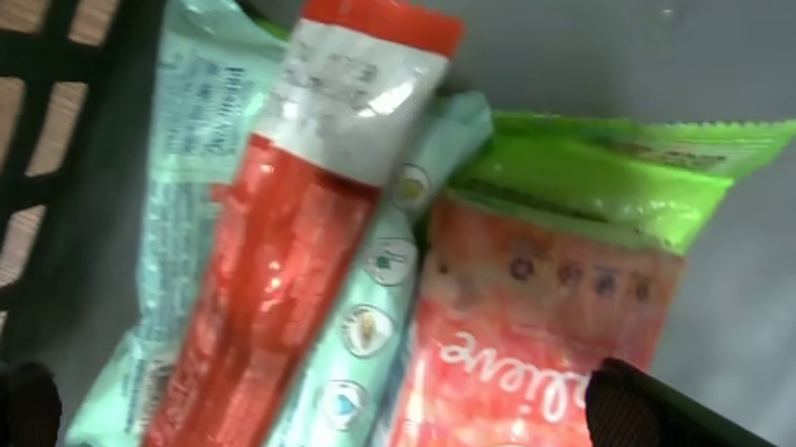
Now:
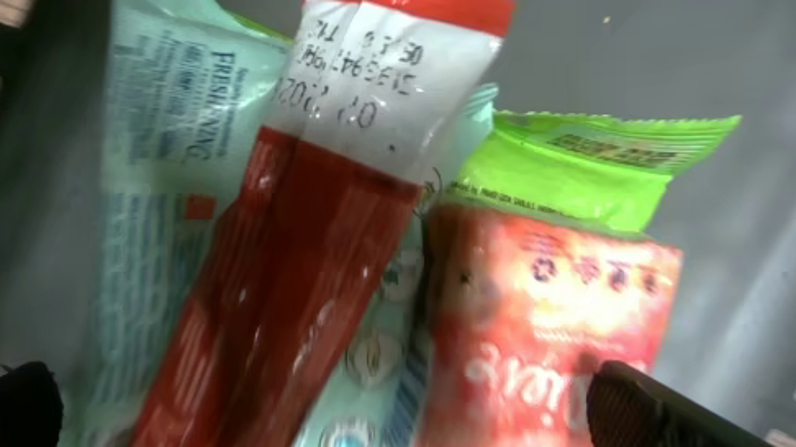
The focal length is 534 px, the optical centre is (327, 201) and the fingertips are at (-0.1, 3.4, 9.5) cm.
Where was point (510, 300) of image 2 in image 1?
[486, 294]
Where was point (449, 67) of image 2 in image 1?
[398, 84]
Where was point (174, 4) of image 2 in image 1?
[213, 22]
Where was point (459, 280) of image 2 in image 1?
[438, 271]
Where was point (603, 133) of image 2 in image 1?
[629, 135]
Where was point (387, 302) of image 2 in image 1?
[379, 284]
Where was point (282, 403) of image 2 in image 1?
[266, 358]
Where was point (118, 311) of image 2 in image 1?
[156, 271]
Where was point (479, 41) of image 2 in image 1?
[427, 61]
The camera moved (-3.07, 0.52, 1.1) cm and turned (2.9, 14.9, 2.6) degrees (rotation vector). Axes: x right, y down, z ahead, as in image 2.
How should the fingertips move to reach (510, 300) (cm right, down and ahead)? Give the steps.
In image 1: (486, 294)
Lens distortion: small
Corrected for the turn = (486, 294) rotated by (-2.9, -14.9, -2.6) degrees = (348, 314)
Disparity in x = 348 − 510 = -162 px
Pixels from centre = 348 − 327 = 21 px
Depth = (focal length × move right − pixels from centre × move ahead) ÷ disparity = (534 × (-3.07) − 21 × 1.1) ÷ (-162) = (-1639.38 − 23.1) ÷ (-162) = -1662.48 ÷ (-162) = 10.3 cm
Right of the camera = (x − centre x) × depth ÷ focal length = (510 − 327) × 10.3 ÷ 534 = 3.5 cm
Down from the camera = (y − centre y) × depth ÷ focal length = (300 − 201) × 10.3 ÷ 534 = 1.9 cm
Offset = (right, down, depth) − fingertips = (3.5, 1.9, 10.3) − (-0.1, 3.4, 9.5) = (3.6, -1.5, 0.8) cm
Would closing now pinch that exact spot? maybe
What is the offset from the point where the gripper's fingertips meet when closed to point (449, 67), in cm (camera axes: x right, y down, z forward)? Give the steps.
In image 1: (398, 84)
Lens distortion: small
Corrected for the turn = (398, 84) rotated by (-2.9, -14.9, -2.6) degrees = (254, 112)
Disparity in x = 254 − 449 = -195 px
Pixels from centre = 254 − 327 = -73 px
Depth = (focal length × move right − pixels from centre × move ahead) ÷ disparity = (534 × (-3.07) − (-73) × 1.1) ÷ (-195) = (-1639.38 − (-80.3)) ÷ (-195) = -1559.08 ÷ (-195) = 8.0 cm
Right of the camera = (x − centre x) × depth ÷ focal length = (449 − 327) × 8.0 ÷ 534 = 1.8 cm
Down from the camera = (y − centre y) × depth ÷ focal length = (67 − 201) × 8.0 ÷ 534 = -2.0 cm
Offset = (right, down, depth) − fingertips = (1.8, -2.0, 8.0) − (-0.1, 3.4, 9.5) = (1.9, -5.4, -1.5) cm
Would closing now pinch that exact spot? no
